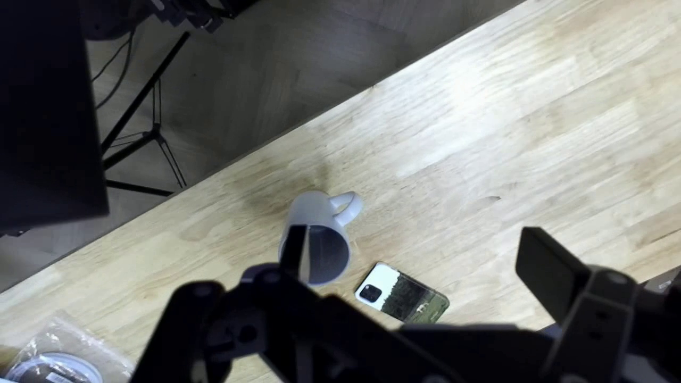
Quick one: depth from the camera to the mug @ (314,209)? 47.7 cm.
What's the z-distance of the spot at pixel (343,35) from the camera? 113.8 cm.
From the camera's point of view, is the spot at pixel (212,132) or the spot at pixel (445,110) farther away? The spot at pixel (212,132).
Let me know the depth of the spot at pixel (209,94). 116.9 cm.
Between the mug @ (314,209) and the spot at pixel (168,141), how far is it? 90.8 cm.
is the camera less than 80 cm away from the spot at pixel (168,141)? No.
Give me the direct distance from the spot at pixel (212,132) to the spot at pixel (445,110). 87.5 cm.
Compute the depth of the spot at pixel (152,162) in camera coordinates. 124.8 cm.
